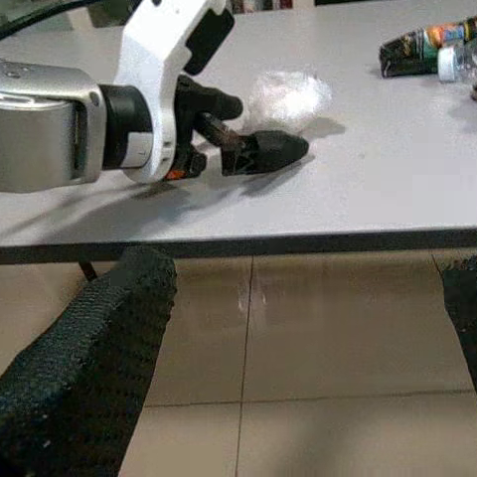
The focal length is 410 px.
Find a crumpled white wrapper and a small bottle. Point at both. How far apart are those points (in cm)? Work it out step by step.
Crumpled white wrapper: pixel (285, 97), depth ≈ 29.4 cm
Small bottle: pixel (469, 59), depth ≈ 38.2 cm
Difference in the image plane ≈ 18.7 cm
Depth difference = 38.2 − 29.4 = 8.8 cm
Total distance = √(difference in the image plane² + depth difference²) = √(18.7² + 8.8²) = 20.7 cm
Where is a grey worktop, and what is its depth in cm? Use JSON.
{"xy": [386, 190], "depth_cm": 26.1}
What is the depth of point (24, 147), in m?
0.183
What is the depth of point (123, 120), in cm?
21.6
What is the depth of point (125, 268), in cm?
8.6
